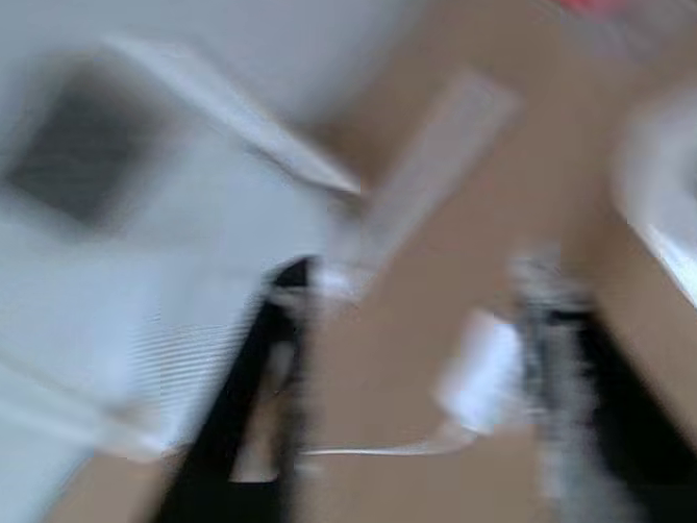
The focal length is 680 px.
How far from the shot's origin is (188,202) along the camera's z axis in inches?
21.66

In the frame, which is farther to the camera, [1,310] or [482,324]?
[1,310]

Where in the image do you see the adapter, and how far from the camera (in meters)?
(486, 382), 0.380 meters

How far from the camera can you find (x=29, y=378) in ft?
1.76

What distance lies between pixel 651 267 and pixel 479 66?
184mm

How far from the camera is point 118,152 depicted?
0.49 metres

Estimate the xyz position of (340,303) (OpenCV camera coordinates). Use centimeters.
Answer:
(-0.5, 2.9, 46.4)

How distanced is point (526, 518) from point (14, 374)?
1.317 feet

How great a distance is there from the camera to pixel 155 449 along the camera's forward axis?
50.8 cm

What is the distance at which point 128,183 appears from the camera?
0.51 metres

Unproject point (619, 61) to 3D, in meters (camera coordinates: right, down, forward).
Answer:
(0.156, -0.114, 0.394)

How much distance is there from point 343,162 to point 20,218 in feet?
0.75

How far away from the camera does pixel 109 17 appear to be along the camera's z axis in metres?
0.45

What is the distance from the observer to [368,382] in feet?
1.41

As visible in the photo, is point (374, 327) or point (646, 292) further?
point (374, 327)

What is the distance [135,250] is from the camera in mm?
541

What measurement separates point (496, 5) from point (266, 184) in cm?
20.1

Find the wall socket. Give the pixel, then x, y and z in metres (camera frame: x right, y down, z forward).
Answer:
(75,153), at (-0.188, -0.074, 0.478)
